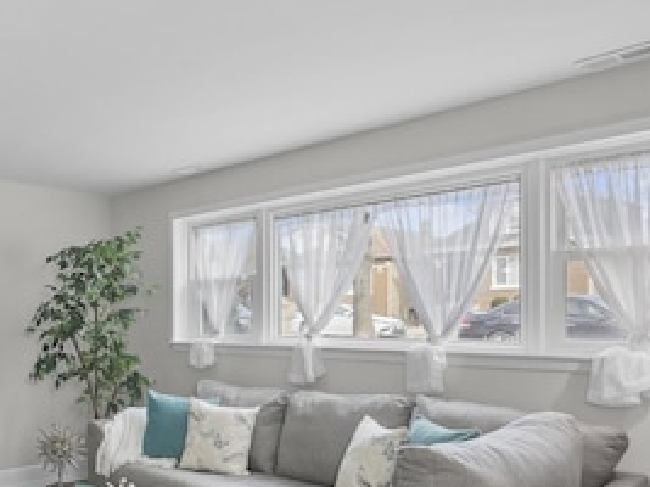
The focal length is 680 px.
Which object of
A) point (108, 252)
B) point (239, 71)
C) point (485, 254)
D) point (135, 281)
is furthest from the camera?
point (135, 281)

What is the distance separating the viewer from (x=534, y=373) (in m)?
3.60

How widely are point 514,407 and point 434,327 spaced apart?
0.62 m

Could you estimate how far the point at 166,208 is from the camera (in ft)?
18.2

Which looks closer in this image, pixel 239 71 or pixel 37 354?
pixel 239 71

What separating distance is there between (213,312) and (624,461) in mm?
2964

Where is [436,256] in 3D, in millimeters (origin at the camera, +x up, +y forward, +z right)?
(-96, 4087, 596)

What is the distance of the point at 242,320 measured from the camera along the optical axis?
5157 mm

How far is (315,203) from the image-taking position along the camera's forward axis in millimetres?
4659

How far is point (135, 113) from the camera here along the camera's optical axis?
370 cm

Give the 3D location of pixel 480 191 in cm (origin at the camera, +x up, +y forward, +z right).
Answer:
(26, 401, 80)

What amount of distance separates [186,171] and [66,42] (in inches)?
94.7

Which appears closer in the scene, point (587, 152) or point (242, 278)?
point (587, 152)

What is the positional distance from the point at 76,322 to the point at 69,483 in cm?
175

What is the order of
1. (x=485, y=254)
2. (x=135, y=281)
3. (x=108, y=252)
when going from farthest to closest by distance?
(x=135, y=281) → (x=108, y=252) → (x=485, y=254)

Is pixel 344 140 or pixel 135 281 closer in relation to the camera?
pixel 344 140

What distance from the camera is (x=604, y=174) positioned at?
3.57 meters

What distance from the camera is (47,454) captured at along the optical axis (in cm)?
314

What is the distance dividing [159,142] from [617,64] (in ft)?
8.08

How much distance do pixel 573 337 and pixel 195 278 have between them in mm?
2867

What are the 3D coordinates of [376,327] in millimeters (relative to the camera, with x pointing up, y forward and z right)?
(-541, 4387, 289)

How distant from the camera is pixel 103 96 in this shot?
11.2 ft

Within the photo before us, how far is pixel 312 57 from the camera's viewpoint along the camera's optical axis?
3.13 m
